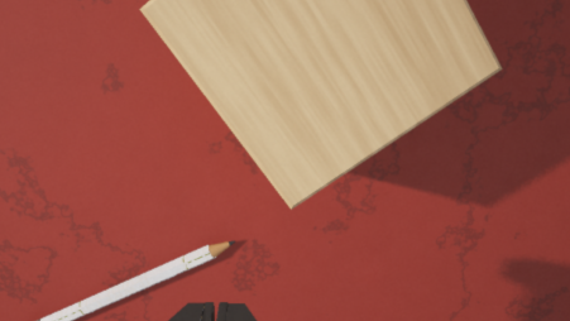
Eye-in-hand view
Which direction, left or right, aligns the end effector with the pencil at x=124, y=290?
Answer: left
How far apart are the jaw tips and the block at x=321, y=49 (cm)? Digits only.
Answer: 6.8
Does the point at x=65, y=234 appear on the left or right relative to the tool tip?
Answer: left
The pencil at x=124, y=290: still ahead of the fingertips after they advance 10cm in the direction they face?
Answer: No.
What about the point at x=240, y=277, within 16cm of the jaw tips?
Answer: Yes.
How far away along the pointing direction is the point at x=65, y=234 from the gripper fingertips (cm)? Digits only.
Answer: 8.4
